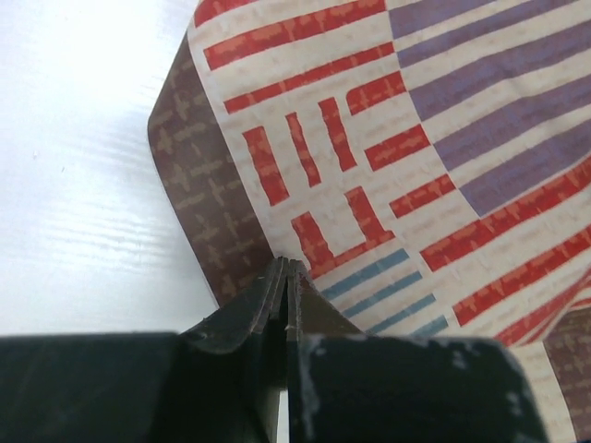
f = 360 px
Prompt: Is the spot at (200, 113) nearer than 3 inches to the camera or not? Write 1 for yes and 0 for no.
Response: 0

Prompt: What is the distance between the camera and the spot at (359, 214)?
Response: 6.4 inches

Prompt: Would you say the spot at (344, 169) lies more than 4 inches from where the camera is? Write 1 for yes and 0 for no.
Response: 1

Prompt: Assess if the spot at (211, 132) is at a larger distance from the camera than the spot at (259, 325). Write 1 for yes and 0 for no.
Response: 1

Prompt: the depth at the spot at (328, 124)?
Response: 6.3 inches

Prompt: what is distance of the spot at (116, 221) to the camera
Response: 6.5 inches

